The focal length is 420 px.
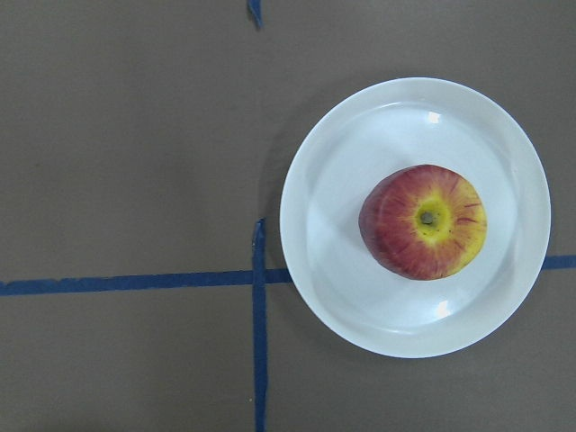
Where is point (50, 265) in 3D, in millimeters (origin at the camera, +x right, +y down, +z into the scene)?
(-156, 32, 274)

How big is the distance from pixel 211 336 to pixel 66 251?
111 millimetres

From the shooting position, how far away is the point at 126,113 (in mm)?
276

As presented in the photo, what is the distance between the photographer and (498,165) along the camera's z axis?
292 mm

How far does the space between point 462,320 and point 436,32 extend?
0.202 metres

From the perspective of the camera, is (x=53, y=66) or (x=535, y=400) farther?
(x=535, y=400)

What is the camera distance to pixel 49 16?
0.885 ft

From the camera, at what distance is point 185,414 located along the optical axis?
0.283 meters

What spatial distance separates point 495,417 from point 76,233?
12.60 inches

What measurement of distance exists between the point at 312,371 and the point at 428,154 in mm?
171

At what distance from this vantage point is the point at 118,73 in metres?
0.275

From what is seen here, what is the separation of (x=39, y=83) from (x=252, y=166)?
0.485 feet

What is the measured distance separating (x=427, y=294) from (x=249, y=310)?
0.403ft

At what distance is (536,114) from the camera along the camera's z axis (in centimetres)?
30.2

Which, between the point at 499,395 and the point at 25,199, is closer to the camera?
the point at 25,199

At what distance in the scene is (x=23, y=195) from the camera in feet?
0.890

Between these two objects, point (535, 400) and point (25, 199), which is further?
point (535, 400)

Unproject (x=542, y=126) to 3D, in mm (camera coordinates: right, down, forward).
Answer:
(184, -66, 302)

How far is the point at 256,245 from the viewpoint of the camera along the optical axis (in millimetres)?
285

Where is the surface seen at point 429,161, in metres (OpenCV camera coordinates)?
(0.099, -0.039, 0.291)

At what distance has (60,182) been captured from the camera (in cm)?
27.3
